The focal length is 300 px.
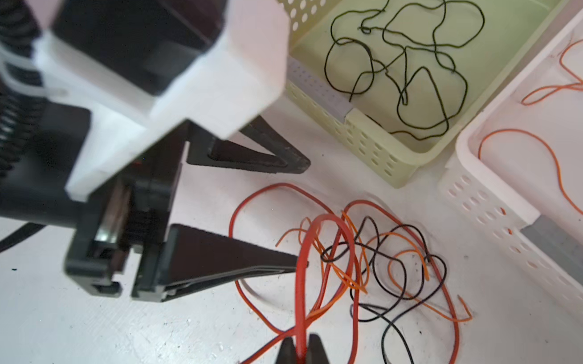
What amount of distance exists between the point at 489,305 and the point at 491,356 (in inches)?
1.35

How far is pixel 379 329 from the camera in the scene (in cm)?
24.2

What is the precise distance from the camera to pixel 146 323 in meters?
0.27

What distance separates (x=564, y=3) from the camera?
22.5 cm

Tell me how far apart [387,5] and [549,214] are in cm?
26.5

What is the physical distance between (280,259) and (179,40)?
0.11 meters

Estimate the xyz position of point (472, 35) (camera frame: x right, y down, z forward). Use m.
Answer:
(0.198, -0.150, 0.322)

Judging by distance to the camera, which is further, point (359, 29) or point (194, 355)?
point (359, 29)

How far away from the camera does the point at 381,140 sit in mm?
208

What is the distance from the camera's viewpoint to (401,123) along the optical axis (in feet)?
0.98

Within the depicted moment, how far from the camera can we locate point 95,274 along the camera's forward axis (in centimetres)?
10.5

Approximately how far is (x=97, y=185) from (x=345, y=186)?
21.5 cm

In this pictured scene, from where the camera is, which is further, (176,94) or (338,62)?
(338,62)

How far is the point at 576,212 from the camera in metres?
0.25

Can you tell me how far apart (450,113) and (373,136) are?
0.14 m

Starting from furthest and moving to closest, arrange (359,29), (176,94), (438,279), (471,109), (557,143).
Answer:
(359,29) → (557,143) → (438,279) → (471,109) → (176,94)

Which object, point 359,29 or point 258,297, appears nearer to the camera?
point 258,297

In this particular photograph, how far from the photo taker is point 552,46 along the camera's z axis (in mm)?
214

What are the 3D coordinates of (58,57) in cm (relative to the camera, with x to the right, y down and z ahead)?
(-5.0, -2.5, 6.6)

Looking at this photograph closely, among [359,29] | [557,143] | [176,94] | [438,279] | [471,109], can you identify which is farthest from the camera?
[359,29]

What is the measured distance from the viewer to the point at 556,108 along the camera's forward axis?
0.28 meters

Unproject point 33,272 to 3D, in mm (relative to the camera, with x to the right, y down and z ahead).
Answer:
(-253, 83, 300)

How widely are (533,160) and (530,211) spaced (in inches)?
4.86
